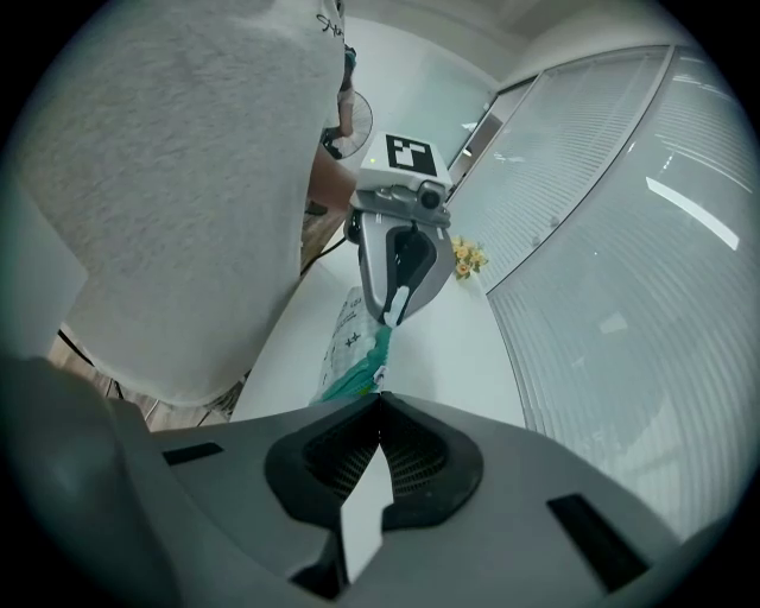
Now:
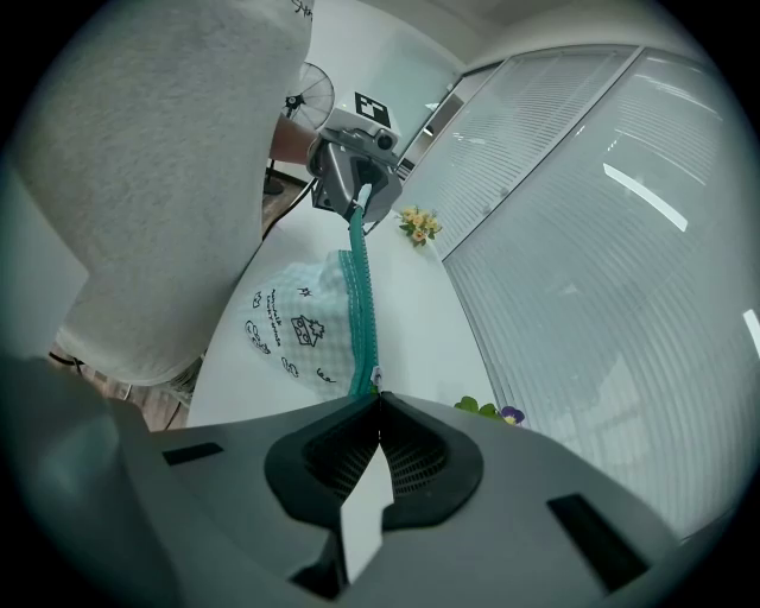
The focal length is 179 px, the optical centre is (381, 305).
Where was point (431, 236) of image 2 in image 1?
[476, 270]
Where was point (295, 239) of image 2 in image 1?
[338, 280]
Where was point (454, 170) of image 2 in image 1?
[498, 194]
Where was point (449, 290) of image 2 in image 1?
[493, 328]
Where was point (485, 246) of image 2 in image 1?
[533, 281]
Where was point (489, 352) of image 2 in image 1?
[531, 399]
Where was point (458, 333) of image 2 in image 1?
[500, 378]
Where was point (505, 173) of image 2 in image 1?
[553, 200]
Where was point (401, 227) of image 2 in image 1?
hidden
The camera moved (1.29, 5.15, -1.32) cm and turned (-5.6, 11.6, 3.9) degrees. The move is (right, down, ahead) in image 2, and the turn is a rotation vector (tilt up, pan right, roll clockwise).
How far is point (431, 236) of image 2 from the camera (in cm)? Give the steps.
In image 1: (476, 270)
Lens distortion: too large to triangulate
Estimated depth ≈ 61.7 cm
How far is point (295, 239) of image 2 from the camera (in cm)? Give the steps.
In image 1: (338, 280)
Lens distortion: too large to triangulate
Estimated depth ≈ 34.7 cm
